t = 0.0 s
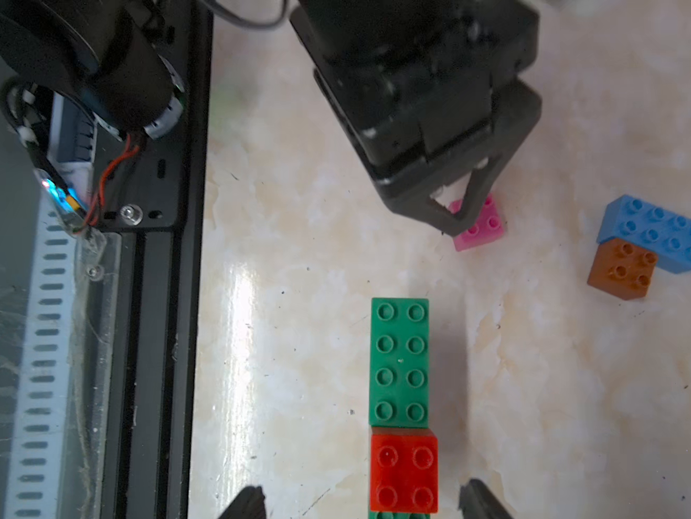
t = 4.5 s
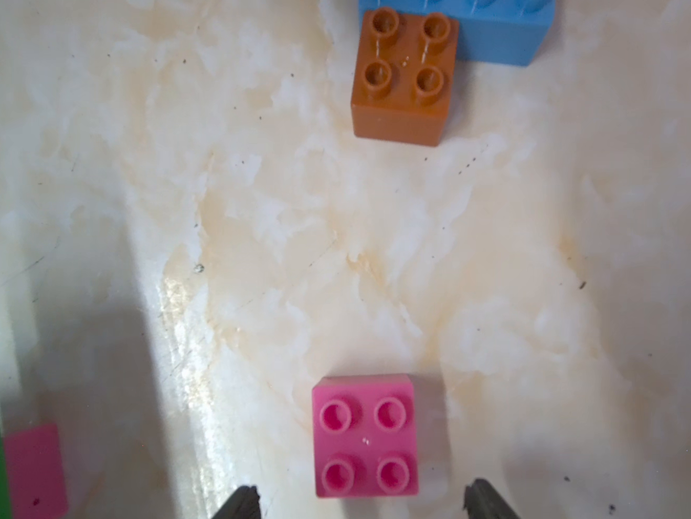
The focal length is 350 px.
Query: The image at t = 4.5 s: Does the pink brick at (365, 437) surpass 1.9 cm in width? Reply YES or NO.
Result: YES
